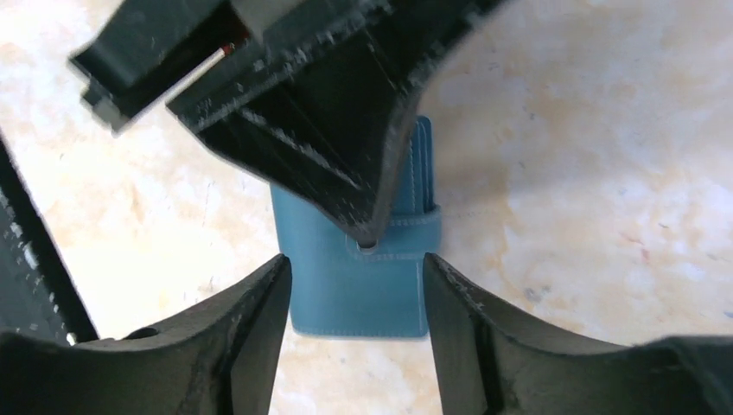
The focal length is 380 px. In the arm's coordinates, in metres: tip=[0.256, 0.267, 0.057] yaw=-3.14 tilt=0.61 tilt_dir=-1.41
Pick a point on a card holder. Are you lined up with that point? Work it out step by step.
Card holder: at (357, 298)
Where the gripper would land, going straight down: (368, 226)
Gap right in the picture ≈ -0.002 m
Gap up in the picture ≈ -0.027 m
Picture right, in the arm's axes = (cos(yaw), sin(yaw)) = (cos(-3.14), sin(-3.14)) = (-1.000, -0.002)
Picture up, in the arm's axes = (-sin(yaw), cos(yaw)) = (0.002, -1.000)
Move = gap right × picture right + gap up × picture up = -0.002 × (-1.000, -0.002) + (-0.027) × (0.002, -1.000) = (0.002, 0.027) m
New position = tip + move = (0.256, 0.267) + (0.002, 0.027) = (0.258, 0.294) m
Length of the move = √(0.002² + 0.027²) = 0.027 m
Lined up (within 0.02 m)? 0.027 ≥ 0.02, so no
